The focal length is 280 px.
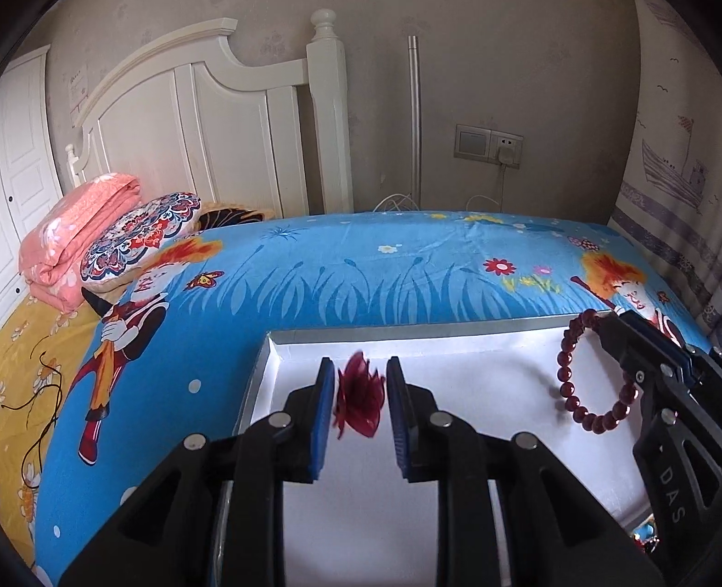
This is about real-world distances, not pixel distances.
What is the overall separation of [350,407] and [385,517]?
0.070 m

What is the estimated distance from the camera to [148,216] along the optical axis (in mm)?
506

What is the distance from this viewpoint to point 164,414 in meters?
0.163

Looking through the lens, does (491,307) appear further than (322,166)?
No

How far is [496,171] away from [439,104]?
219 millimetres

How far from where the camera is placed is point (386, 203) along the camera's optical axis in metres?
0.684

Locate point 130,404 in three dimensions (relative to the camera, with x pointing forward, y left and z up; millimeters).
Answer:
(165, 194, -92)

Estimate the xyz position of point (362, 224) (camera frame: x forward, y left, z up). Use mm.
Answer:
(354, -2, 88)

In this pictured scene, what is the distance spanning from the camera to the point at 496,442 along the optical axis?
6.9cm

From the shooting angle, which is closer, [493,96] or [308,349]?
[308,349]

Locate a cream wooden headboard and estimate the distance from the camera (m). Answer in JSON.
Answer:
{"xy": [215, 123], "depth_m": 0.614}

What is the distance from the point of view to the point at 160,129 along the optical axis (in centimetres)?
63.2

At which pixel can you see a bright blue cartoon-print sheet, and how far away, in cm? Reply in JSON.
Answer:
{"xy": [315, 270], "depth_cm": 28.9}

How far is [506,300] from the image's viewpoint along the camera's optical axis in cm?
24.3

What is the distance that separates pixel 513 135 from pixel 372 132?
0.352 m

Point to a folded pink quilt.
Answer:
(77, 234)

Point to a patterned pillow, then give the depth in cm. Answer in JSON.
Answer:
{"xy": [141, 234], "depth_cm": 45.0}

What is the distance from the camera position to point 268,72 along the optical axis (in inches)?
20.00

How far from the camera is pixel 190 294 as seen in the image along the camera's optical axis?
10.47 inches

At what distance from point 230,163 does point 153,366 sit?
68.5 centimetres

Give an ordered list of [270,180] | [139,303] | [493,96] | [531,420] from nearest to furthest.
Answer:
[531,420] < [139,303] < [493,96] < [270,180]
